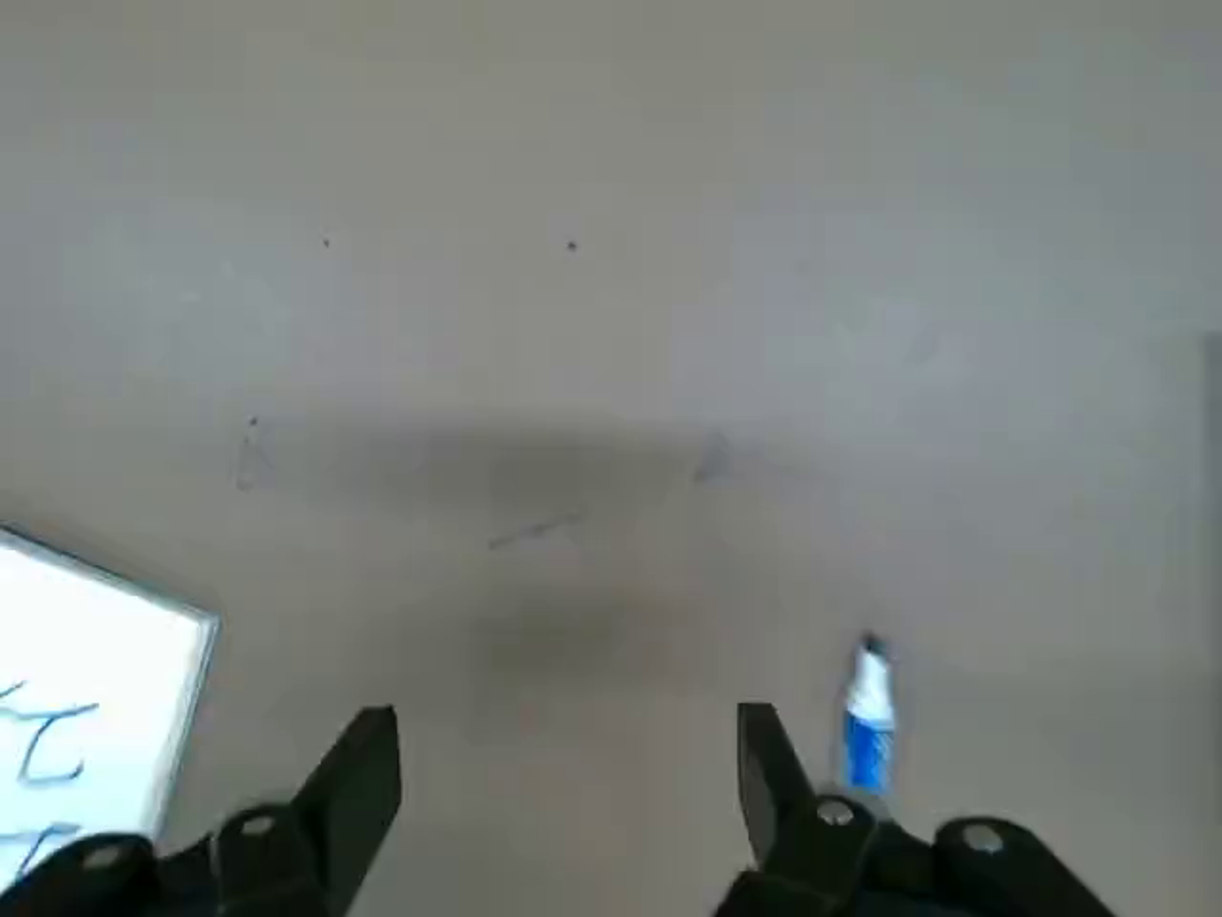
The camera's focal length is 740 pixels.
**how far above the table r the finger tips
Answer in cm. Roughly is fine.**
I'd estimate 15 cm.

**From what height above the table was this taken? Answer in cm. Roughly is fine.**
The camera is at 30 cm.

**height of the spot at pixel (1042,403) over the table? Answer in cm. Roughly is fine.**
It's 0 cm up.

